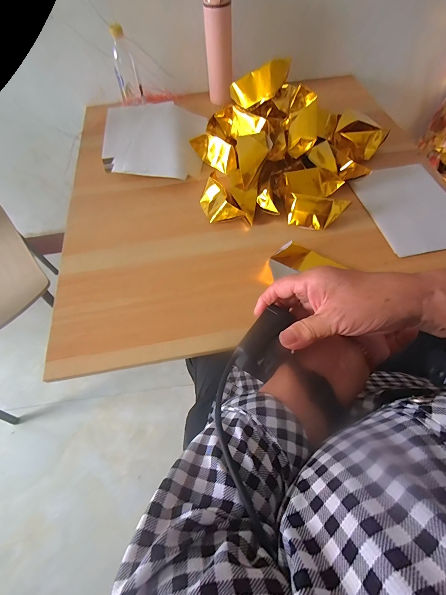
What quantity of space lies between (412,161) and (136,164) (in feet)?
1.98

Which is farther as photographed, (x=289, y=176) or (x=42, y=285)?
(x=42, y=285)

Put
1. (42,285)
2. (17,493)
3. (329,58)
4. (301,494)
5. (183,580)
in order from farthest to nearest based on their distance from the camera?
(329,58) → (17,493) → (42,285) → (301,494) → (183,580)

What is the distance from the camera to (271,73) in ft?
1.74

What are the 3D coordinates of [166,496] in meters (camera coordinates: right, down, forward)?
(-0.037, 0.129, 0.186)

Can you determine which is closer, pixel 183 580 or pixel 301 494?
pixel 183 580

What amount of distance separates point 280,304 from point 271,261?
20.2cm

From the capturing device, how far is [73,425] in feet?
2.70

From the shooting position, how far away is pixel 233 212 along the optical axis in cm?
51.2

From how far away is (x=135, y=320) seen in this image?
1.454 ft

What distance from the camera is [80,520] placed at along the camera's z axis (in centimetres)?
71.4

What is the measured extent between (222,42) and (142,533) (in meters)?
0.87

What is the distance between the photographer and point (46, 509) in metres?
0.71

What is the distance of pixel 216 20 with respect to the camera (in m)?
0.61

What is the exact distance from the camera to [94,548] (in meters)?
0.68

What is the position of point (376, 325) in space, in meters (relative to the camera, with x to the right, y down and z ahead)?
(0.125, 0.023, 0.233)

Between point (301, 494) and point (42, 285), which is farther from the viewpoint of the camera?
point (42, 285)

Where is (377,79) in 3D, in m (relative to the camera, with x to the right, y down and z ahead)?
(0.452, -0.637, 0.832)

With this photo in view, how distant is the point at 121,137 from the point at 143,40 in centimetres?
24.9

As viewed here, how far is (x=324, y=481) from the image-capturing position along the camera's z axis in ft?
0.56

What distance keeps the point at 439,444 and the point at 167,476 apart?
0.17 meters

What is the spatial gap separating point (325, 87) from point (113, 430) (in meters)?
1.12

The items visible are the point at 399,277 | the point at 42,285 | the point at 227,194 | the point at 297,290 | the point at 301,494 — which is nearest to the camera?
the point at 301,494
